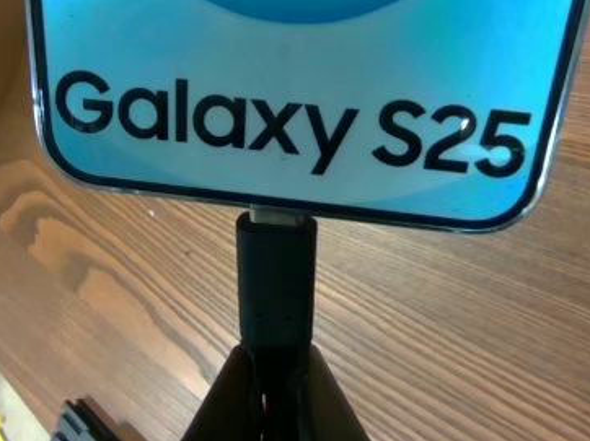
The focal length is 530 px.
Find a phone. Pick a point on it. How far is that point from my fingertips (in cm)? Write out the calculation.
Where the fingertips would meet: pixel (275, 367), depth ≈ 9.5 cm
Phone: pixel (305, 38), depth ≈ 6.6 cm
Forward = object depth − fingertip depth = 6.6 − 9.5 = -2.9 cm
Right of the fingertips ≈ 0.4 cm
Down from the fingertips ≈ -5.2 cm
Straight-line distance = √(forward² + right² + down²) = √((-2.9)² + 0.4² + (-5.2)²) = 6.0 cm
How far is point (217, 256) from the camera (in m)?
0.463
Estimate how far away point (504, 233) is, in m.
0.326
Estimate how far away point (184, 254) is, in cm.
48.7
